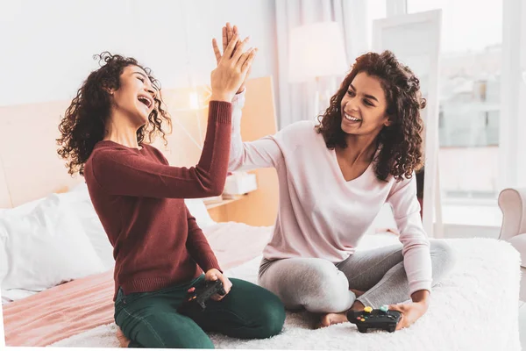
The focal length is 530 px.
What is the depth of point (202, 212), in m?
2.21
